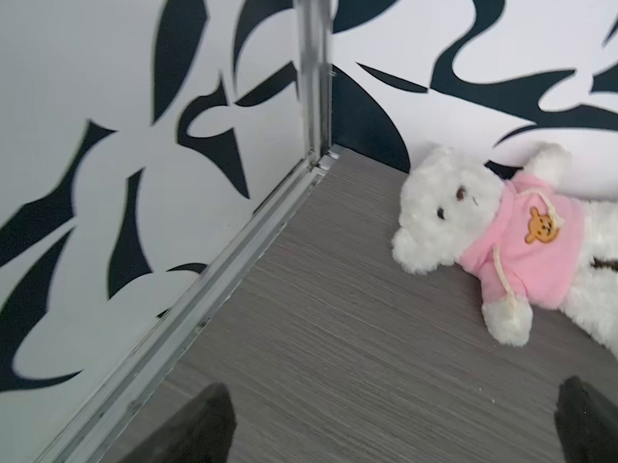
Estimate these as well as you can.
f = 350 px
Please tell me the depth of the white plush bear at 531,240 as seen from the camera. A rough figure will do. 0.31 meters
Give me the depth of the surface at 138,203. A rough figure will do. 0.36 meters
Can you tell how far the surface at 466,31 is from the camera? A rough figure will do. 0.35 meters
